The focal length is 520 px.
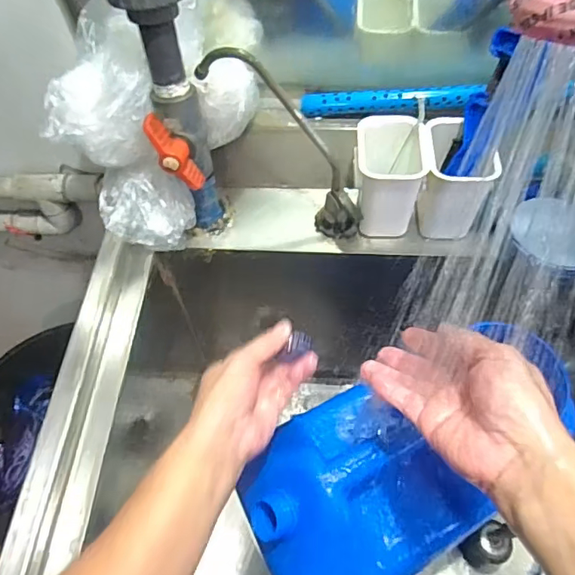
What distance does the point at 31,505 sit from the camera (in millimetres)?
442

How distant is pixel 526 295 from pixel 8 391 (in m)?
0.88

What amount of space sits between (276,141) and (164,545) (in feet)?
1.48

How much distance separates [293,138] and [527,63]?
0.27 metres

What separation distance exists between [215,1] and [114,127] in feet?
0.69

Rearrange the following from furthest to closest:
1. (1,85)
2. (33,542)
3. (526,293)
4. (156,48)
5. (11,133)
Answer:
(11,133) > (1,85) > (526,293) > (156,48) > (33,542)

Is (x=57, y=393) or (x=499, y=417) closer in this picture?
(x=499, y=417)

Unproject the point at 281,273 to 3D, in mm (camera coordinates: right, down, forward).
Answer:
(-12, -31, 1064)

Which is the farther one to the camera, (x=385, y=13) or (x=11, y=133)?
(x=11, y=133)

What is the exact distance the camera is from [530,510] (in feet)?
0.90

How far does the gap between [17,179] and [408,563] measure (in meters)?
0.73

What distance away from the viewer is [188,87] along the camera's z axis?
1.672 feet

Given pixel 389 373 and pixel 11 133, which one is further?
pixel 11 133

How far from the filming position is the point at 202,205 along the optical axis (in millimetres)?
599

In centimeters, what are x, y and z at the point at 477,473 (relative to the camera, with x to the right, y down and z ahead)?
(10.8, 10.5, 29.7)

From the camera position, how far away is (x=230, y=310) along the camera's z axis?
1053mm

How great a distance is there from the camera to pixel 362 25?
0.65 metres

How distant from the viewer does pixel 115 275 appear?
1.919 feet

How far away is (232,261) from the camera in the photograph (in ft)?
3.43

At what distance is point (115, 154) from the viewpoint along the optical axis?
55.4 centimetres

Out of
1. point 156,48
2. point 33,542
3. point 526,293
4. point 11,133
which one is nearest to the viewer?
point 33,542

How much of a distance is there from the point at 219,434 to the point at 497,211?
0.39 metres

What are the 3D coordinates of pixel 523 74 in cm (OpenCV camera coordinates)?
(22.9, -20.8, 48.6)
